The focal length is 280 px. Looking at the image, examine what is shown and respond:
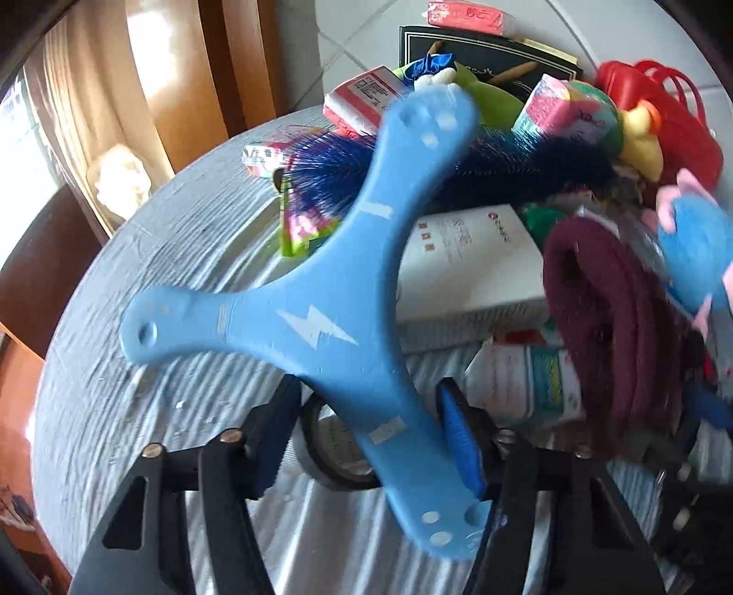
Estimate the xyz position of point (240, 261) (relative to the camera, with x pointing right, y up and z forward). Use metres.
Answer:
(-0.107, 0.042, 0.222)

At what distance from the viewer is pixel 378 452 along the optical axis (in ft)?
0.327

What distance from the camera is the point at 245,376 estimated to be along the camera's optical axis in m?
0.165

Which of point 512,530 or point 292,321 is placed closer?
point 512,530

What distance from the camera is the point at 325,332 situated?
0.120 meters

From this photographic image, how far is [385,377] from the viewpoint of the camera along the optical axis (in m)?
0.105

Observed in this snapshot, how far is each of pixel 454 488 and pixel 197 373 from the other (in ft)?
0.561

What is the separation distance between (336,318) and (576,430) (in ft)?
0.536

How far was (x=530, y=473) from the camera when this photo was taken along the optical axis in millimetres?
56

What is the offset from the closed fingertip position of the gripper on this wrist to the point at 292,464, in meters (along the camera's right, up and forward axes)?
(-0.041, -0.052, 0.005)

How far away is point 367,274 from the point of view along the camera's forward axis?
11.9 centimetres

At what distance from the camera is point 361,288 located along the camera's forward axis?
0.389 feet

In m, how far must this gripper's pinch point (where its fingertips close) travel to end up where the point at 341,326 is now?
0.032

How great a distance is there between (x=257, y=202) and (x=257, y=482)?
27.9 cm

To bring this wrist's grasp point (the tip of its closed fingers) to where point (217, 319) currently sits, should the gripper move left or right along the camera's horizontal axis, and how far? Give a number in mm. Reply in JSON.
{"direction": "left", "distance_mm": 67}

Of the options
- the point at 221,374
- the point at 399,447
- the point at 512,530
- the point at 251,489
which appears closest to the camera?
the point at 512,530

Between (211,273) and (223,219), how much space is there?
76 mm

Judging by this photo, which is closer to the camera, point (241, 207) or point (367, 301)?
point (367, 301)

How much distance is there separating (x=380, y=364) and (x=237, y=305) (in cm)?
6.8

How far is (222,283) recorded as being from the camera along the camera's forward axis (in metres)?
0.207

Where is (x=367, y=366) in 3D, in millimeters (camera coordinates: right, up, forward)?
(1, -22, 107)

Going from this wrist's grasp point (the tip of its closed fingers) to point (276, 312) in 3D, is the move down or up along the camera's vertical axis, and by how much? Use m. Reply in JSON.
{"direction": "up", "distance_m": 0.033}

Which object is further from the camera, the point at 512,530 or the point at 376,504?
the point at 376,504

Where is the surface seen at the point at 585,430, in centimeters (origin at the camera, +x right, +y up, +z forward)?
(14.2, -7.8, 12.7)

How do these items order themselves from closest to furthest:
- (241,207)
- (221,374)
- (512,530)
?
1. (512,530)
2. (221,374)
3. (241,207)

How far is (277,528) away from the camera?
11.4 centimetres

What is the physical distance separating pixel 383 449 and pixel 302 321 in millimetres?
64
